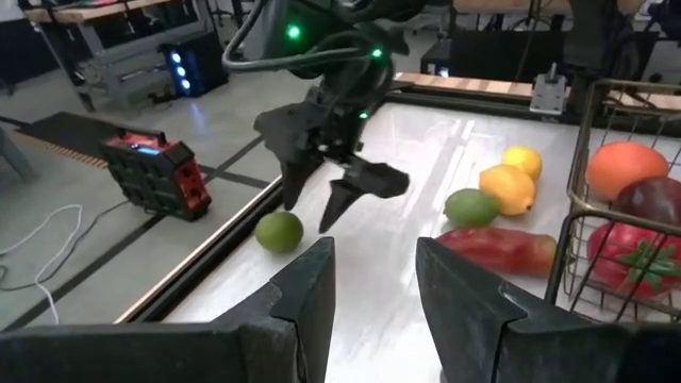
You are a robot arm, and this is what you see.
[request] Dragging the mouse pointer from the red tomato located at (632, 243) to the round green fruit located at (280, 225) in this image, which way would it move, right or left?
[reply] Left
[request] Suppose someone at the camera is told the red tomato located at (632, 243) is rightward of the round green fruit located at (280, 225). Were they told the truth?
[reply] Yes
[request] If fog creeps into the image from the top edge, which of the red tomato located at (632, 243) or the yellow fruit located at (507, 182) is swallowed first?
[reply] The yellow fruit
